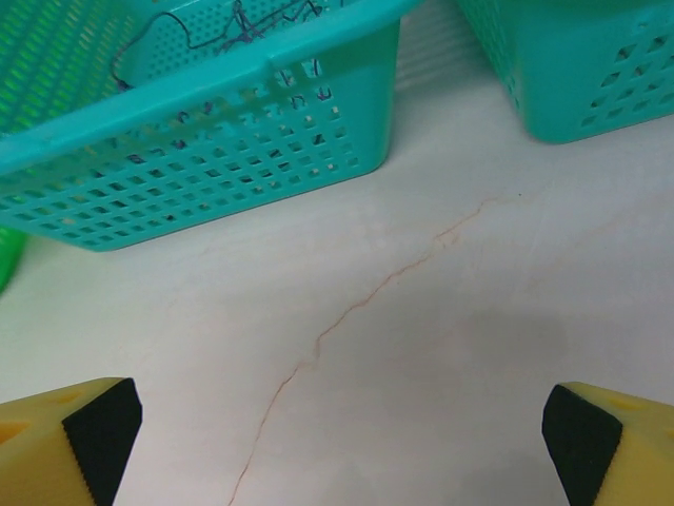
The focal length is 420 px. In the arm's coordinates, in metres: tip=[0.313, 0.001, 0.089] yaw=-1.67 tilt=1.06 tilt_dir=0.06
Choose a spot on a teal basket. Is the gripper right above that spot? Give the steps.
Teal basket: at (254, 118)
Spot straight below the gripper: (395, 446)
Offset right in the image: about -0.035 m
Offset up in the image: about 0.108 m
Image right, in the arm's axes = (cos(yaw), sin(yaw)) = (cos(-1.67), sin(-1.67)) = (-0.099, -0.995)
Image up, in the arm's axes = (-sin(yaw), cos(yaw)) = (0.995, -0.099)
Move = offset right * image right + offset up * image up = -0.035 * (-0.099, -0.995) + 0.108 * (0.995, -0.099) = (0.111, 0.024) m
Goal = tip + move = (0.313, 0.001) + (0.111, 0.024) = (0.424, 0.025) m
Distance to move = sqrt(0.111^2 + 0.024^2) = 0.114 m
Lined up (within 0.02 m)? 0.114 >= 0.02, so no
